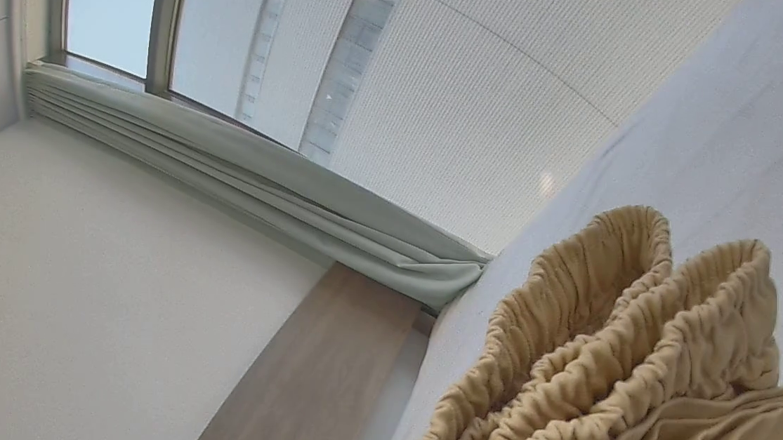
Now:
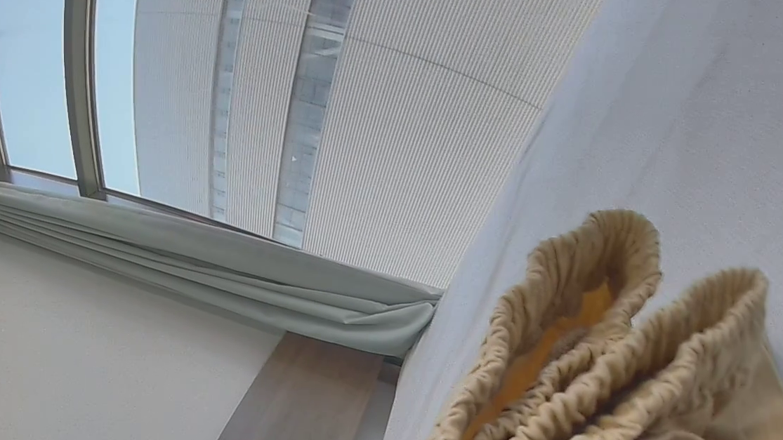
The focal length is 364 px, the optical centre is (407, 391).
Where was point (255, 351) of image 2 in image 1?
[303, 276]
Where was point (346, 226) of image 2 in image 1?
[416, 177]
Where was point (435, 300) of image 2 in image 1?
[483, 263]
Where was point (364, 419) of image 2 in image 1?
[398, 358]
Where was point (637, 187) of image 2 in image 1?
[713, 220]
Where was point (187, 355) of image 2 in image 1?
[236, 268]
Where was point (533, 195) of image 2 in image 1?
[614, 196]
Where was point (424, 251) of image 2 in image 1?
[482, 216]
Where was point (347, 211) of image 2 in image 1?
[420, 164]
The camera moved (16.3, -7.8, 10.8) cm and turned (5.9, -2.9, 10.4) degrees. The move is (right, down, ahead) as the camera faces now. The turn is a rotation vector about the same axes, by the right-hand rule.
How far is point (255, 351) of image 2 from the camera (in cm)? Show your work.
In image 1: (303, 276)
Lens distortion: small
With the camera's turn undone = (303, 276) rotated by (-5.9, 2.9, -10.4) degrees = (310, 335)
Shift in x = 310 − 255 = 55 px
Pixels from centre = 310 − 407 = -97 px
Depth = (focal length × move right − pixels from centre × move ahead) ÷ shift = (364 × 16.3 − (-97) × 10.8) ÷ 55 = (5933.2 − (-1047.6)) ÷ 55 = 6980.8 ÷ 55 = 126.9 cm
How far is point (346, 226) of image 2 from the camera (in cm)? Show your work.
In image 1: (416, 177)
Lens distortion: too large to triangulate
Depth by eye ≈ 110.5 cm
